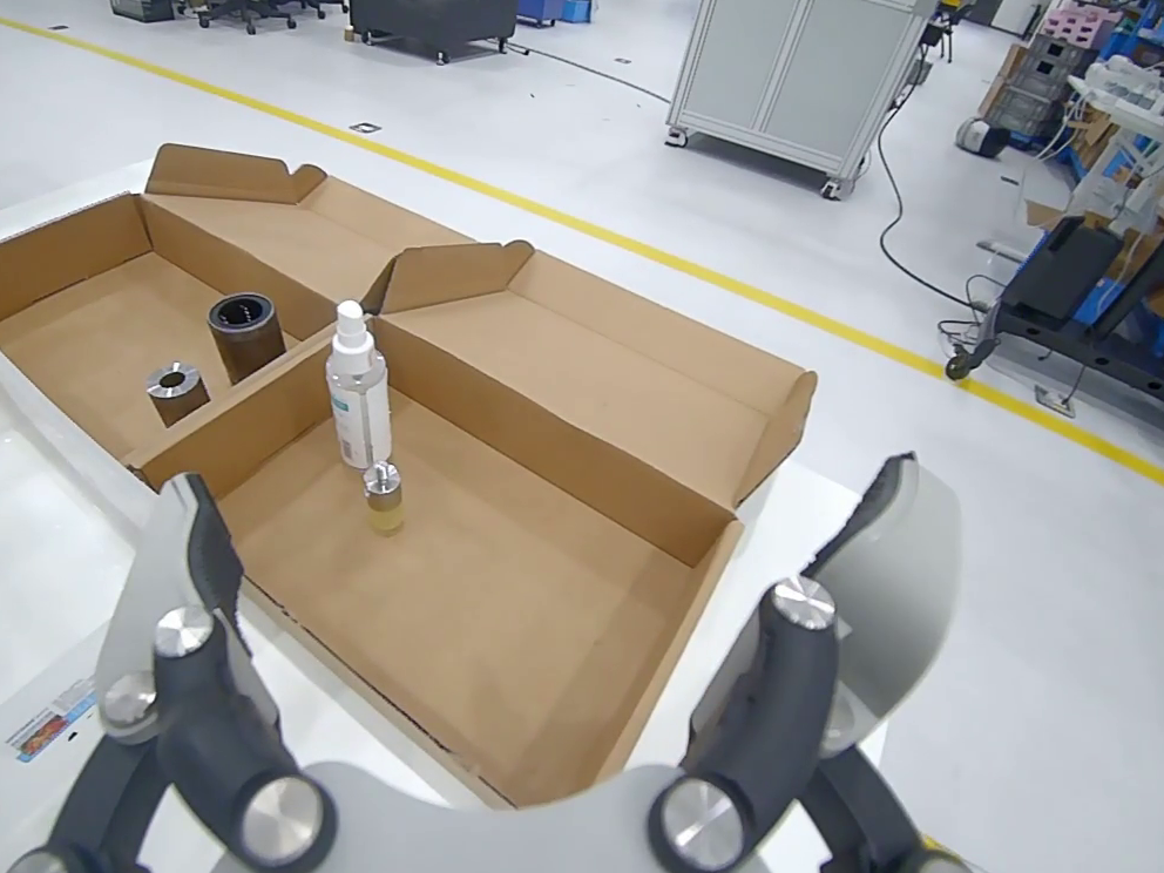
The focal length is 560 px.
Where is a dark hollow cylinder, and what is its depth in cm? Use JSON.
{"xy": [244, 336], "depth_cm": 43.6}
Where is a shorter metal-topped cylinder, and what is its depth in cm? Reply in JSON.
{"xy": [178, 392], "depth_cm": 41.2}
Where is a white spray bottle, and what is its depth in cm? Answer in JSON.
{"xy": [359, 392], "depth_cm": 38.0}
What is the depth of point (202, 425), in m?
0.373
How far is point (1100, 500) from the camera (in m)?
1.457
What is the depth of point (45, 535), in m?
0.379
